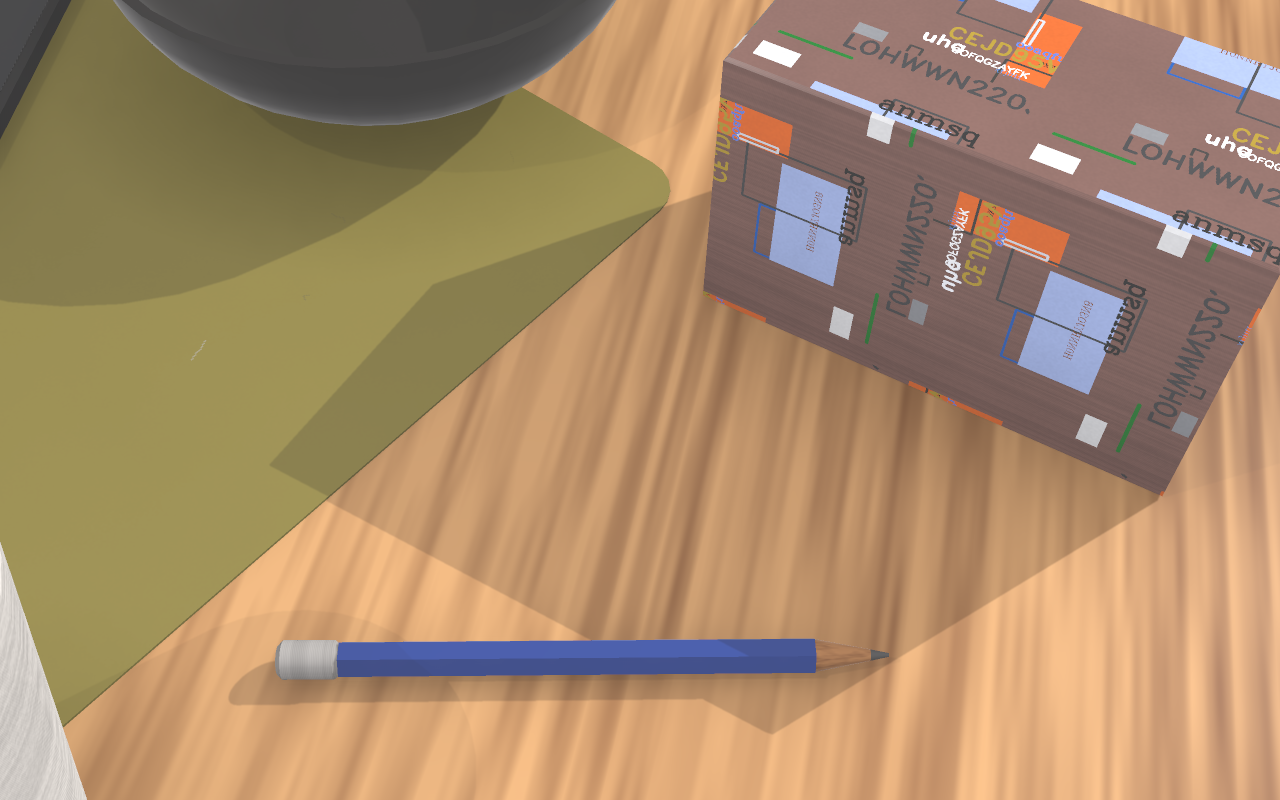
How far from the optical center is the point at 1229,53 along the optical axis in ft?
1.051

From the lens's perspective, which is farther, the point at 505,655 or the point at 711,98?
the point at 711,98

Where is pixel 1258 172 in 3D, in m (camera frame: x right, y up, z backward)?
(0.123, 0.045, -0.298)

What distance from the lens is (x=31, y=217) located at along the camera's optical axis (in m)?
0.385

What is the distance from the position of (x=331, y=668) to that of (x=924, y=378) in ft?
0.498

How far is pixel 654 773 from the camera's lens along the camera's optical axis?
0.971ft

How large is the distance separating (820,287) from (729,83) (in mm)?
56

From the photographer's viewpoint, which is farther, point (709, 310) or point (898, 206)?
point (709, 310)

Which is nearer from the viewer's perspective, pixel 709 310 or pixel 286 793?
pixel 286 793

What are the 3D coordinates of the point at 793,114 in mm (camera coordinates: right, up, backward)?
(33, 61, -316)

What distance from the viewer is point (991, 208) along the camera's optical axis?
30.6 centimetres

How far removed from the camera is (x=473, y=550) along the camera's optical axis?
327mm

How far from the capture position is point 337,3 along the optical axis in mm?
436

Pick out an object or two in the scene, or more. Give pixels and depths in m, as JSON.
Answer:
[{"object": "pencil", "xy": [561, 657], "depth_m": 0.303}]

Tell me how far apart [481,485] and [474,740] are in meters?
0.062

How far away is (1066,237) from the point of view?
0.989 feet

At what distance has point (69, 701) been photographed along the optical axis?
11.87 inches

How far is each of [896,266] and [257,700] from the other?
6.50 inches
